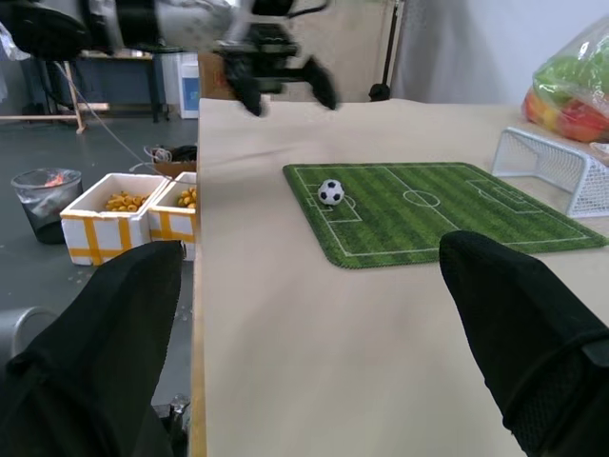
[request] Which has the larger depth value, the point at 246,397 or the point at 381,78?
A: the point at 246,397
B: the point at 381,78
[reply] B
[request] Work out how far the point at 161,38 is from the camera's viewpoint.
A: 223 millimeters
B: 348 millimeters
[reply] B
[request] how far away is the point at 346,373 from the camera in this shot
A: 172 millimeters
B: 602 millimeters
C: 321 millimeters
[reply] A
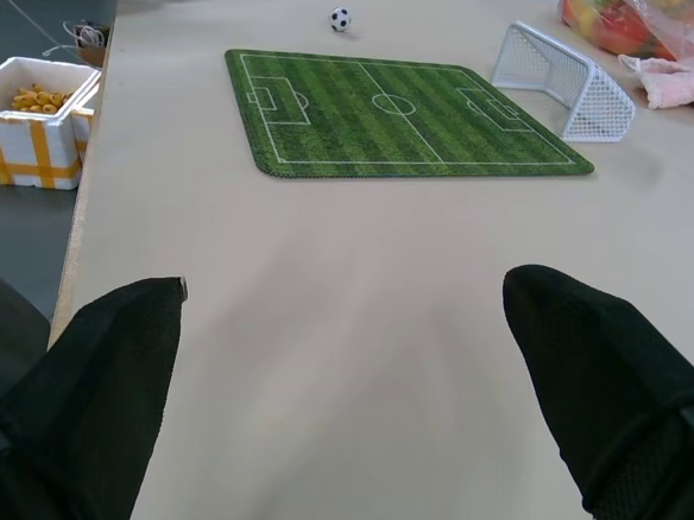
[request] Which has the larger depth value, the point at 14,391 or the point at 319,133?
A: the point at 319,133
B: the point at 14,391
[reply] A
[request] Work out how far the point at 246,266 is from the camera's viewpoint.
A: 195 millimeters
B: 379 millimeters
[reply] A
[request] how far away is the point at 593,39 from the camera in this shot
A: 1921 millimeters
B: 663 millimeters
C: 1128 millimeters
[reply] B
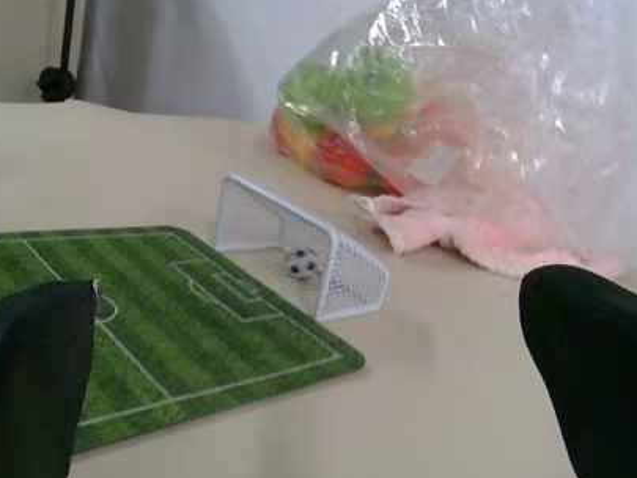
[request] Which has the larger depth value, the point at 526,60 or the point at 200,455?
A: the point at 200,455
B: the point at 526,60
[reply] B
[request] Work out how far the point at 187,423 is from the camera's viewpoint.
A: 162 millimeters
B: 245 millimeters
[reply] B
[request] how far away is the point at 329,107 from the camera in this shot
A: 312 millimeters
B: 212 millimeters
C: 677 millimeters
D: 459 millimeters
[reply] C
